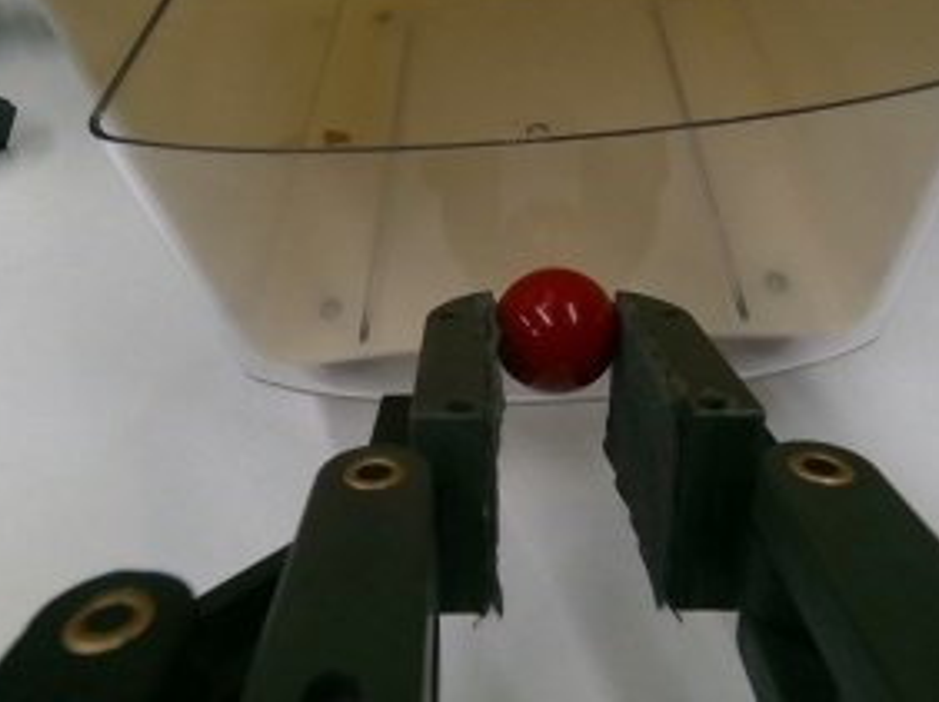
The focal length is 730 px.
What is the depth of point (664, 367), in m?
0.081
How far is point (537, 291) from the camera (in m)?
0.098
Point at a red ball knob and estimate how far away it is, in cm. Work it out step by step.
Position in the image: (557, 331)
Endpoints: (557, 267), (557, 390)
Size in pixels = 390 − 267 = 123 px
Real size ≈ 1.7 cm
Distance from the camera = focal length × real size / size in pixels = 730 × 1.7 / 123 = 10.1 cm
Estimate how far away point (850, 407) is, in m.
0.149
